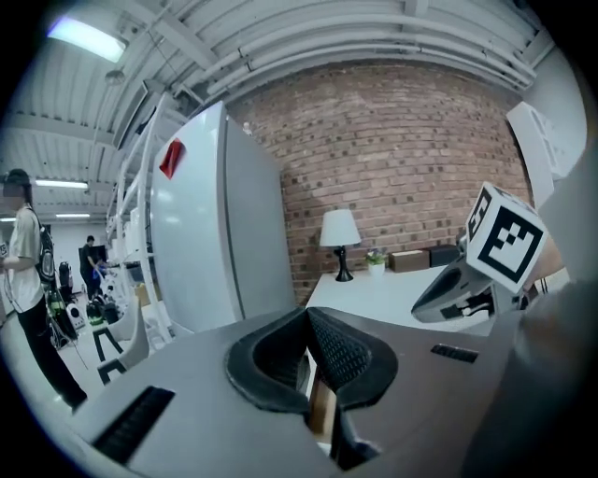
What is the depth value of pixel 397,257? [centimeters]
I'd estimate 64.1 cm.
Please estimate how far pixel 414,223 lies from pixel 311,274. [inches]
approx 28.0 in
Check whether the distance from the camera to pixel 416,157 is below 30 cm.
No
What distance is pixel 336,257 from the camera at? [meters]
About 0.853 m.
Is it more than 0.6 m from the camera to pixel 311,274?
Yes
